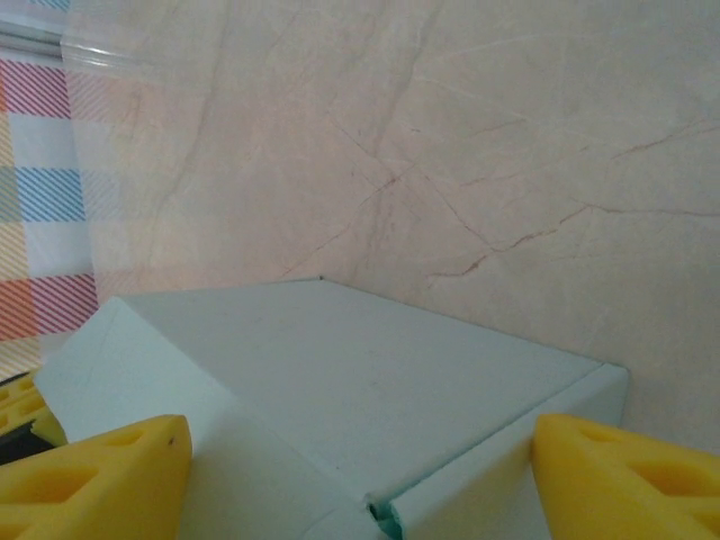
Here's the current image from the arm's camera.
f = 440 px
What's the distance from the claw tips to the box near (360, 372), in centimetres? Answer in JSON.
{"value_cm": 2.4}
